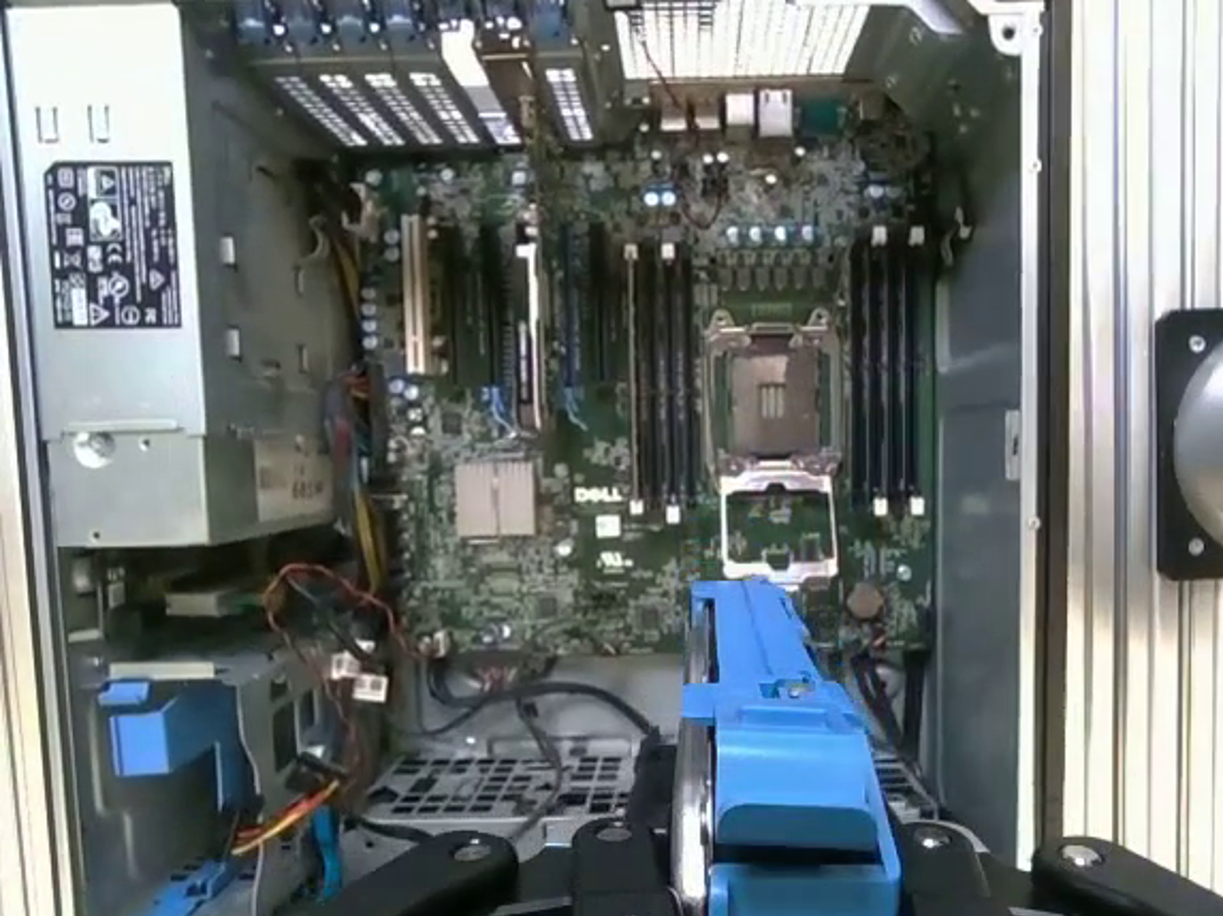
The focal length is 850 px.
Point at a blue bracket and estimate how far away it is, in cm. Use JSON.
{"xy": [799, 788], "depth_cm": 10.5}
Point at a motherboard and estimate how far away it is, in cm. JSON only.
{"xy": [652, 351], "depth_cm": 47.8}
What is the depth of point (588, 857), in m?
0.108
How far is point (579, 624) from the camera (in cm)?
49.7
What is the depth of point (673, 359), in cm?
47.9
